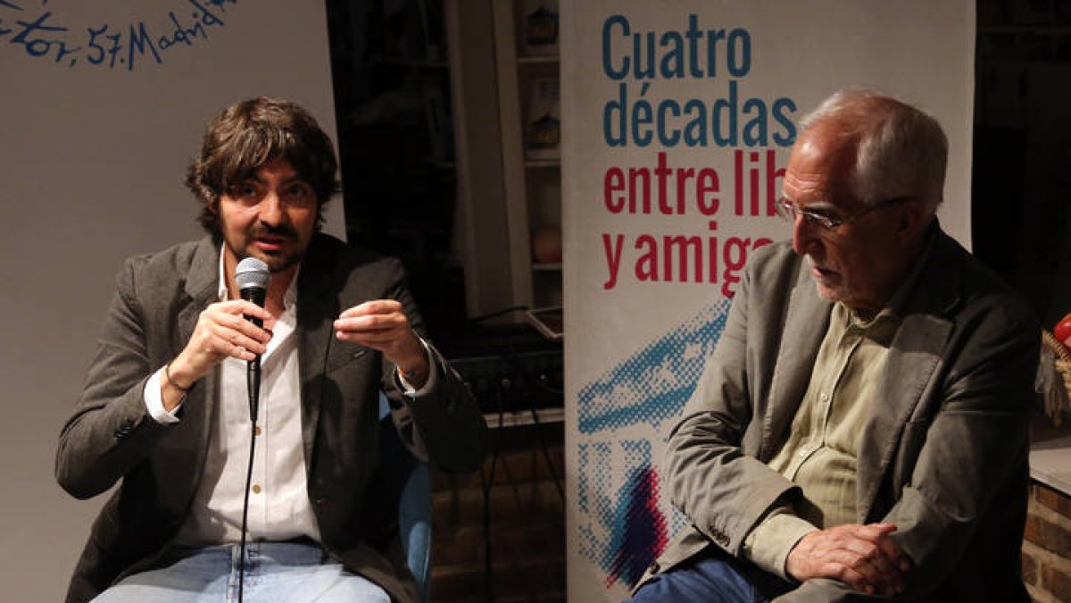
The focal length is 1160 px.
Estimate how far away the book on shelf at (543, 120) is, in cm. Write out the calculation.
Edges: (541, 77), (541, 152)
Real size ≈ 23.4 cm
Size in the image = 152 − 77 = 75 px
Depth = focal length × real size ÷ size in the image = 1160 × 23.4 ÷ 75 = 361.9 cm
